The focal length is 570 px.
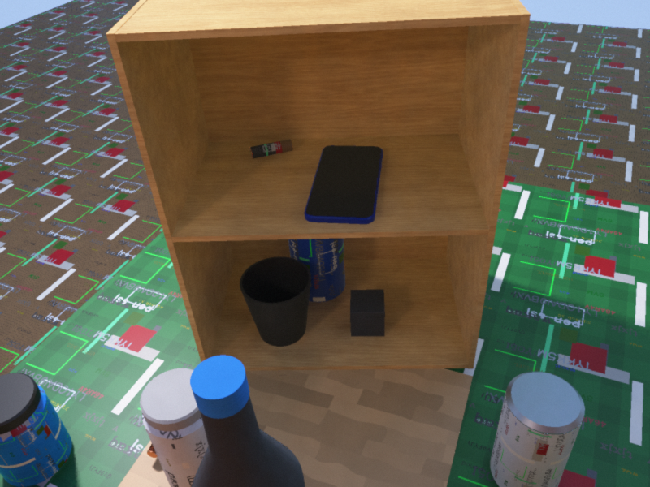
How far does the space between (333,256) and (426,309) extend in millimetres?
145

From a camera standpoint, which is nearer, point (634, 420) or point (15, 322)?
point (634, 420)

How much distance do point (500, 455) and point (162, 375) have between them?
327mm

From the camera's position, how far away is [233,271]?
2.736 feet

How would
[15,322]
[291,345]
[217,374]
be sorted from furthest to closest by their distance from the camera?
[15,322] → [291,345] → [217,374]

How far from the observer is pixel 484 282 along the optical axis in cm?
59.4

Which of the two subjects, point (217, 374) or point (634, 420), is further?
point (634, 420)

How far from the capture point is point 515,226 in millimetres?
894

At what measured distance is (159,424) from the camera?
0.49 m

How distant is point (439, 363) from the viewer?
0.68 meters

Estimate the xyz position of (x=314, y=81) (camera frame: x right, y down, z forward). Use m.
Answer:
(-0.012, -0.191, 0.671)

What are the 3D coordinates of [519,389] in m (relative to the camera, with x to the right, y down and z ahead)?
(0.174, 0.130, 0.509)

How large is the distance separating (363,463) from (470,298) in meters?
0.22

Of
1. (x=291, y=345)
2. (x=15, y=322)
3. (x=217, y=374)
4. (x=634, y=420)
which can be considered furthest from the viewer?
(x=15, y=322)

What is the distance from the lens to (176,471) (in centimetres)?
53.5

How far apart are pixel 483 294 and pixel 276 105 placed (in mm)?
329

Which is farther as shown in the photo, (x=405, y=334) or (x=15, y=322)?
(x=15, y=322)

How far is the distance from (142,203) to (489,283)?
2160mm

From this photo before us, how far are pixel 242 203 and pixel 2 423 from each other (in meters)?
0.31

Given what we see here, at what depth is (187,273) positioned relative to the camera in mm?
620

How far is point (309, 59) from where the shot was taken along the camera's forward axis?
65.5 centimetres

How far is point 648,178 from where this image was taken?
2.58m

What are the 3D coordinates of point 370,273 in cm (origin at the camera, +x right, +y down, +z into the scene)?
(6.5, 4.3, 81.3)
